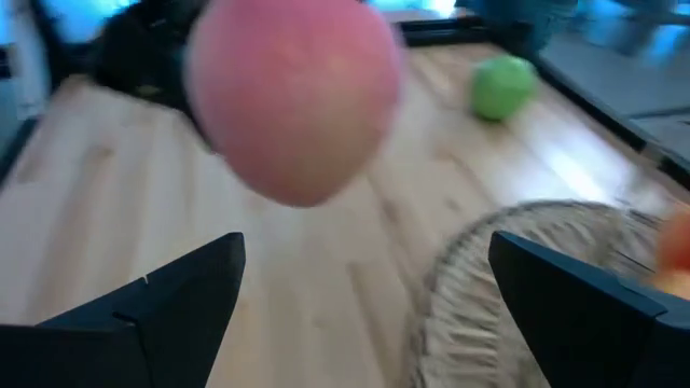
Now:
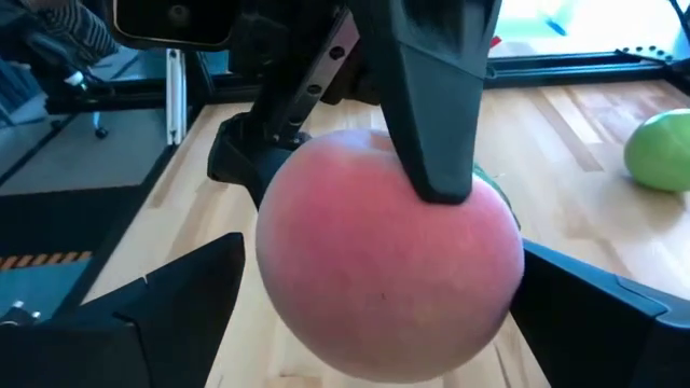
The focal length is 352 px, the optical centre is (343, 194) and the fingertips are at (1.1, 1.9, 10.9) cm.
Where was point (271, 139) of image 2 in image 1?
[173, 35]
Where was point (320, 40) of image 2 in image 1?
out of view
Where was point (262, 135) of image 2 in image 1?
[165, 32]
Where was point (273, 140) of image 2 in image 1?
[175, 35]
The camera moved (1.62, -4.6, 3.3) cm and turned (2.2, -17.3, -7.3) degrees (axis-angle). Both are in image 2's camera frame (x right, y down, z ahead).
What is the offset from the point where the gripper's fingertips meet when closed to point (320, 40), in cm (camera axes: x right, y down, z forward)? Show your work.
Same point in image 1: out of view, so can't triangulate
Depth ~ 13.3 cm
Right of the camera = (x - centre x) * depth / focal length = (320 - 343) * 13.3 / 352 = -0.9 cm
Down from the camera = (y - centre y) * depth / focal length = (40 - 194) * 13.3 / 352 = -5.8 cm
Offset = (right, down, depth) - fingertips = (-0.9, -5.8, 13.3) - (1.1, 1.9, 10.9) = (-2.0, -7.7, 2.4) cm
Between the fingers? no
